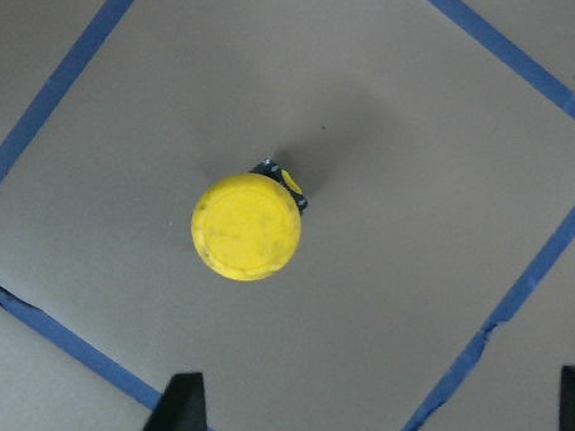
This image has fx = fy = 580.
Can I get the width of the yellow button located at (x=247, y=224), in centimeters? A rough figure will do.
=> About 4 cm.
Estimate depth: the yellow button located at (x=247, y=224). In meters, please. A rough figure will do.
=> I'd say 0.21 m.
